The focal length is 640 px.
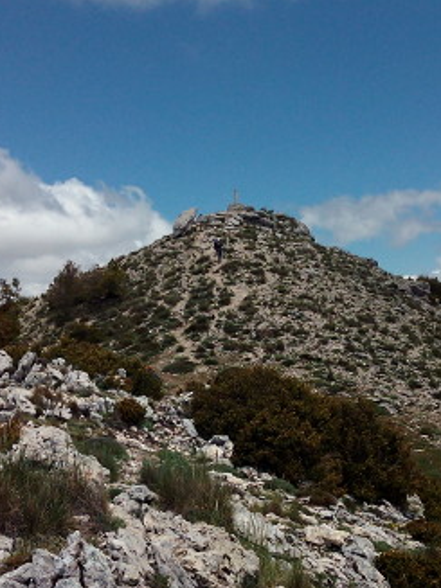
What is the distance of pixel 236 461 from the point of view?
20.9 m

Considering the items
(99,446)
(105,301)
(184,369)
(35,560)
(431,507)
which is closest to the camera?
(35,560)

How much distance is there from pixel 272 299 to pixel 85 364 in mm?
27607

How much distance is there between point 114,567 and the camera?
9630 mm

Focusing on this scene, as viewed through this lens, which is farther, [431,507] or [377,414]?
[377,414]

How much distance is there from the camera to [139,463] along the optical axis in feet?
56.2

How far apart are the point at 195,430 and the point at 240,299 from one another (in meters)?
31.7

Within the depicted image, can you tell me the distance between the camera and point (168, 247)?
70991 mm

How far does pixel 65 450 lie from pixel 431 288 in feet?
174

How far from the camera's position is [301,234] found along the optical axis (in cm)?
7681

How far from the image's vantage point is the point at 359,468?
21501mm

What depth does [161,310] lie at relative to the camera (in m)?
52.3

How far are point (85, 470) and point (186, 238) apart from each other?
6084cm

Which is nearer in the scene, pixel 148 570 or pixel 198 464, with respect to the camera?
pixel 148 570

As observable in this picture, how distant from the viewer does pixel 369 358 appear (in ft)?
144

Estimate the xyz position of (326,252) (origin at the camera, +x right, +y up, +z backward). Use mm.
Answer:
(11327, 4164, -69795)

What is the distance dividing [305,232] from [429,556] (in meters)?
65.4

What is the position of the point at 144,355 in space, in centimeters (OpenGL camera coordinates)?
(-500, -415, -4279)

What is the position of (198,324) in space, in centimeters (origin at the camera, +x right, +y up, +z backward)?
(-159, -239, -4823)

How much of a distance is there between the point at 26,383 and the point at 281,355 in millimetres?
22721

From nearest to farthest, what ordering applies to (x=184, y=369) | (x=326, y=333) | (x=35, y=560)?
(x=35, y=560) < (x=184, y=369) < (x=326, y=333)

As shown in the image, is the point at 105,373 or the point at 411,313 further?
the point at 411,313

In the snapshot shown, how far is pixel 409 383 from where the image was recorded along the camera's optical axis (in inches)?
1586
